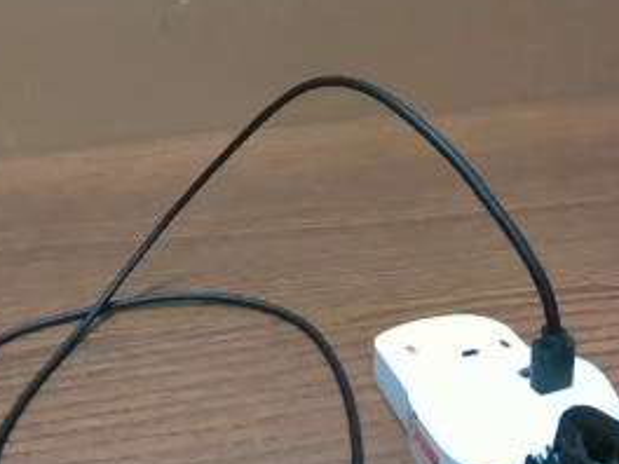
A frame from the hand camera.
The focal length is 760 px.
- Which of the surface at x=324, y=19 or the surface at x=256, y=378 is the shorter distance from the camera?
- the surface at x=256, y=378
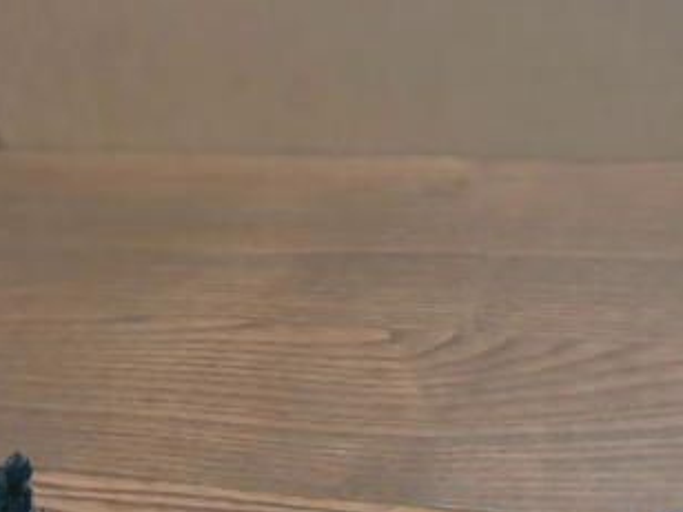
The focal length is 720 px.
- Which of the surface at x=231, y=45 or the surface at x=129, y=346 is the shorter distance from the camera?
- the surface at x=129, y=346
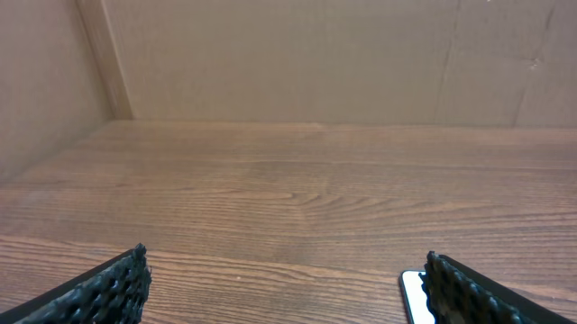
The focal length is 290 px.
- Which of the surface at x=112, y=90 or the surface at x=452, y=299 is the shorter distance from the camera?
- the surface at x=452, y=299
